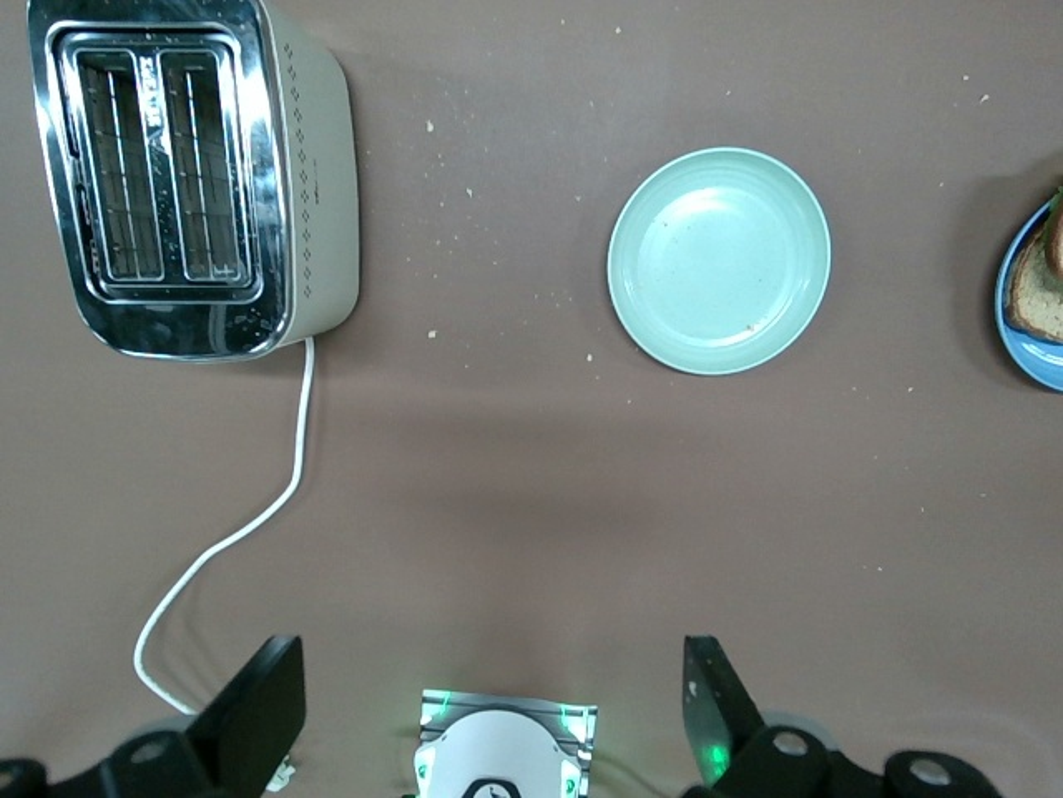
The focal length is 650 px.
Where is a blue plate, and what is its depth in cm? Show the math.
Position in the image: (721, 240)
Edges: (719, 148), (719, 373)
Size in pixels = 373 - 148 = 225 px
Real size ≈ 19.7 cm
Distance = focal length × real size / size in pixels = 650 × 19.7 / 225 = 56.9 cm
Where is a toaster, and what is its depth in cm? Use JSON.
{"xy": [196, 132], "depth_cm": 41.8}
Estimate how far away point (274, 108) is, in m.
0.402
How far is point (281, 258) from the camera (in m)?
0.423
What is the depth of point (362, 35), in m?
0.550
